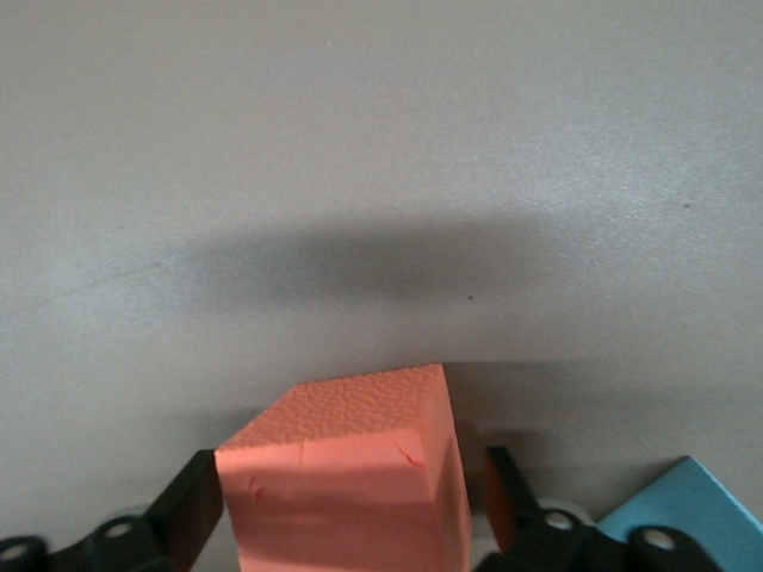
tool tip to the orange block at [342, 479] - 0.05 meters
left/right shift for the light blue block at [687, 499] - 0.10 meters right
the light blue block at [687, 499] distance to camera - 0.14 meters
